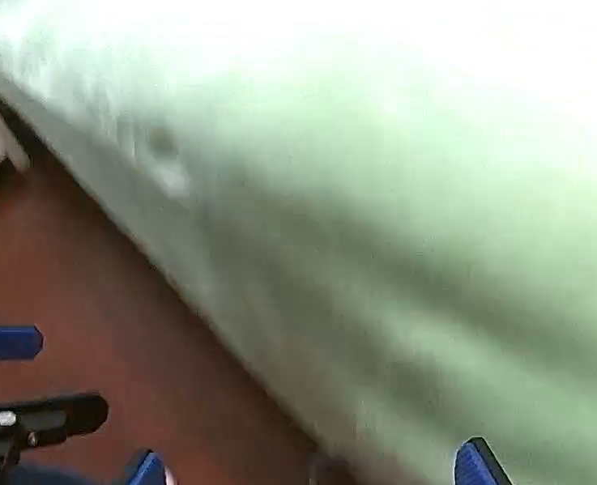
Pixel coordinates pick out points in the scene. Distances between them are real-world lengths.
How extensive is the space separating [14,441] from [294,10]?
236 millimetres

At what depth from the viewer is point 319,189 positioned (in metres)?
0.16

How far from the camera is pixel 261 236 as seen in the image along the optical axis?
0.657ft

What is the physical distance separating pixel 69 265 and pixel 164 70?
90.6cm

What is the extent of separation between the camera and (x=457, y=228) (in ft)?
0.44

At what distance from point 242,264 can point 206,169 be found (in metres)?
0.05

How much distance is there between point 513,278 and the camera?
12.2 centimetres

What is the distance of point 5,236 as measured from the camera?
1233 millimetres

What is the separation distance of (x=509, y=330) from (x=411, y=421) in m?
0.06

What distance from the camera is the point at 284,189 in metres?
0.18

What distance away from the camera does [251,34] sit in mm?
237

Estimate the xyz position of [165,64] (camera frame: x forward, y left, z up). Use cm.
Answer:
(25.7, 7.2, 10.0)

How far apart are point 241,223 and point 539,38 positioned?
0.14 m

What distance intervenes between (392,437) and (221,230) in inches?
4.75

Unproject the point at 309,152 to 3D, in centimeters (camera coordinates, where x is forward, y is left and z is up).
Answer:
(16.9, -0.3, 3.1)

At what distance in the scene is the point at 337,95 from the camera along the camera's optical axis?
175 millimetres

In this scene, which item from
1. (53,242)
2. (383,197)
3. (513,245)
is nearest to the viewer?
(513,245)

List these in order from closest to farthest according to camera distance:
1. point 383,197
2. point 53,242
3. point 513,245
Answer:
point 513,245 < point 383,197 < point 53,242

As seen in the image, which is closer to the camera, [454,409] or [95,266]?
[454,409]

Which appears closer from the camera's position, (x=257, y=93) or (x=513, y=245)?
(x=513, y=245)

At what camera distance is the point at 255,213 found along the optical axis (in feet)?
0.64

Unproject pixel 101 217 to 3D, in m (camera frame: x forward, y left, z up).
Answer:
(1.115, 0.462, 0.071)

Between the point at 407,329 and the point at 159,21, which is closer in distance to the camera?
the point at 407,329
